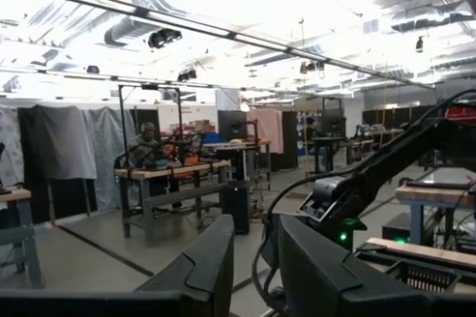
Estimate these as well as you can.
Prompt: How far apart sideways are the gripper tips and the small green light near (342, 235), and in what direction (m)? Tell me briefly.
Response: 0.151 m right, roughly.

Prompt: Quick one: depth of the small green light near (342, 235) (m)? Tell me briefly.
Response: About 0.450 m from the camera.

Prompt: I'm the arm. In my wrist camera, how far is the small green light near (342, 235) above or below where I'm pointing (m)? Tell me briefly.
Response: Target offset 0.178 m down.

